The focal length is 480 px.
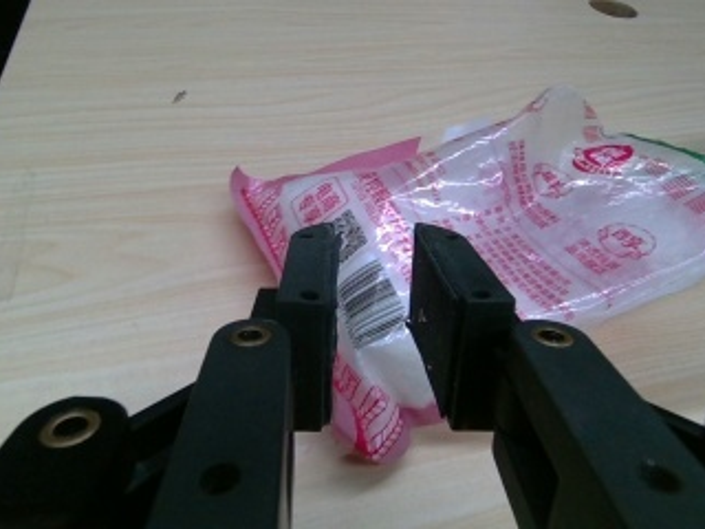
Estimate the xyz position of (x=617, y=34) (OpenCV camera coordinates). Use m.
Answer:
(0.251, -0.218, 0.455)

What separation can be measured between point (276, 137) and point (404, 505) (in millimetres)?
212

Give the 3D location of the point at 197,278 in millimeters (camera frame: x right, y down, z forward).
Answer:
(-70, 6, 213)

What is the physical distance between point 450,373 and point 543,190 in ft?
0.50

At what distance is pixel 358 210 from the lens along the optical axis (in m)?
0.19

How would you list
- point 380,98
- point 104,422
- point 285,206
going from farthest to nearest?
point 380,98, point 285,206, point 104,422

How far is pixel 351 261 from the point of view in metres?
0.18

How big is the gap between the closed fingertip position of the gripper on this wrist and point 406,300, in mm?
56

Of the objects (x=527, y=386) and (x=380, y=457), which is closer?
(x=527, y=386)

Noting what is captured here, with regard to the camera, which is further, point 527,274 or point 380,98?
point 380,98

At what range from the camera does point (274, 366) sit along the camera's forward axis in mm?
66

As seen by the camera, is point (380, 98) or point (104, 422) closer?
point (104, 422)

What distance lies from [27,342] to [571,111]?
0.845 ft

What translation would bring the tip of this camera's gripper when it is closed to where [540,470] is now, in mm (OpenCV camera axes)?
(21, 24, -41)

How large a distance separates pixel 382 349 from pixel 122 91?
0.25 meters

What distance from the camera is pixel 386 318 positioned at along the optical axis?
0.17 metres

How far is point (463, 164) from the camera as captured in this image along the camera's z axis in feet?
0.65

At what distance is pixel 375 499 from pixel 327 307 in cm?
11.0

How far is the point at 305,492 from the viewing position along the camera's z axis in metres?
0.16

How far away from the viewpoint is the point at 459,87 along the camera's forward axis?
35.4 cm

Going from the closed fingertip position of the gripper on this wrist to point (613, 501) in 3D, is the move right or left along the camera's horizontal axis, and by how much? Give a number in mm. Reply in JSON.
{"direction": "right", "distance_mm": 18}

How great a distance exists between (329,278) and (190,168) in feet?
0.65

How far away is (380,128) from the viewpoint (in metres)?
0.31

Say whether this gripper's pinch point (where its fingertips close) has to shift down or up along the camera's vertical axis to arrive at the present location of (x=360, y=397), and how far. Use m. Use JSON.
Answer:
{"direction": "down", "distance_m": 0.038}

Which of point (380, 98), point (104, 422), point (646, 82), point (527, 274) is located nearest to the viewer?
point (104, 422)

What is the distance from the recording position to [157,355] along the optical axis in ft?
0.61

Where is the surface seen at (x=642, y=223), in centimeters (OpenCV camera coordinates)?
(11.6, -1.6, 19.3)
